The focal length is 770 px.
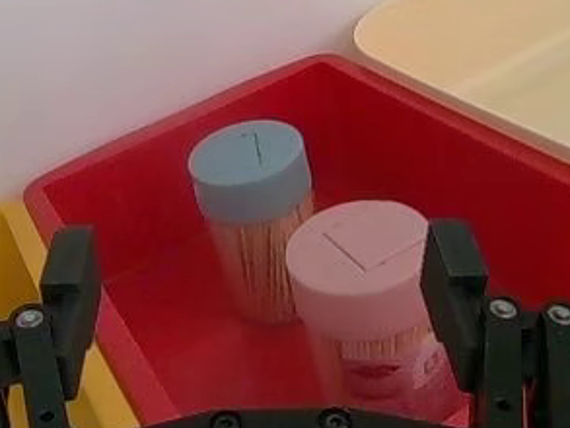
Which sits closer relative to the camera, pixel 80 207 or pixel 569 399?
pixel 569 399

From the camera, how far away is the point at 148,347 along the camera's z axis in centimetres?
35.9

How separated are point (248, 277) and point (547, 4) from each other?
0.289 metres

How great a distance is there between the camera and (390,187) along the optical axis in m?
0.400

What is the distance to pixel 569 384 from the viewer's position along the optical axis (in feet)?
0.449

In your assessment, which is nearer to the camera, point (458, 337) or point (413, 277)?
point (458, 337)

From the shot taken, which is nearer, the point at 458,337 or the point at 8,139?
the point at 458,337

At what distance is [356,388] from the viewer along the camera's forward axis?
0.266 metres

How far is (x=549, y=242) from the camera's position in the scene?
30.5 centimetres

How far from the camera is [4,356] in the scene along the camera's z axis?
0.466 ft

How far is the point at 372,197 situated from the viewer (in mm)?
414

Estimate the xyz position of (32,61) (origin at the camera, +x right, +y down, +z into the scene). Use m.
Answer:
(-0.121, -0.073, 0.359)

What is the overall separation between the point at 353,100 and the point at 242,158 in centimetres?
10.2

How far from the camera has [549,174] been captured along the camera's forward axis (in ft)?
0.954

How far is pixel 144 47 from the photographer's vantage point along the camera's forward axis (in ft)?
1.259

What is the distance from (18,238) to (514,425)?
254 millimetres

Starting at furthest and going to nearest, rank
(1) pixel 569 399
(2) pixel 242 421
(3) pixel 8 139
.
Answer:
(3) pixel 8 139 > (1) pixel 569 399 > (2) pixel 242 421

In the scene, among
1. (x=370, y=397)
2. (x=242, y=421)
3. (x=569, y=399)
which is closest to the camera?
(x=242, y=421)

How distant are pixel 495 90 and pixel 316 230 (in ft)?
0.830

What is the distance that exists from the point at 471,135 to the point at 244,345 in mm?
135

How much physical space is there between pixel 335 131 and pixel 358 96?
0.037 meters

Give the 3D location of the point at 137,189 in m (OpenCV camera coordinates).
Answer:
(-0.076, -0.013, 0.391)

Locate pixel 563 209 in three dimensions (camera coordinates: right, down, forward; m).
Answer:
(0.103, -0.002, 0.291)
